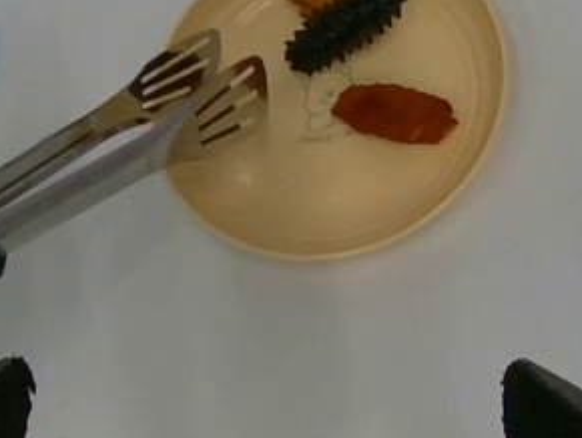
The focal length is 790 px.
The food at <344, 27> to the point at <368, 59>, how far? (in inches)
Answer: The vector from the food at <344, 27> to the point at <368, 59> has a length of 1.1 inches.
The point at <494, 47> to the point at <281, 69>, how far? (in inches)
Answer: The vector from the point at <494, 47> to the point at <281, 69> has a length of 4.8 inches.
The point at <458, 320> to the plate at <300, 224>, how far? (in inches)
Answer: The vector from the point at <458, 320> to the plate at <300, 224> has a length of 4.0 inches.
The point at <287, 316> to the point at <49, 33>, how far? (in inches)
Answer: The vector from the point at <287, 316> to the point at <49, 33> has a length of 10.2 inches.
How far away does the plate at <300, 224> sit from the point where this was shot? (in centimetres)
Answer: From the lens, the plate at <300, 224> is about 43.9 centimetres away.
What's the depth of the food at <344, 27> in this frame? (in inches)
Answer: The food at <344, 27> is at a depth of 17.4 inches.
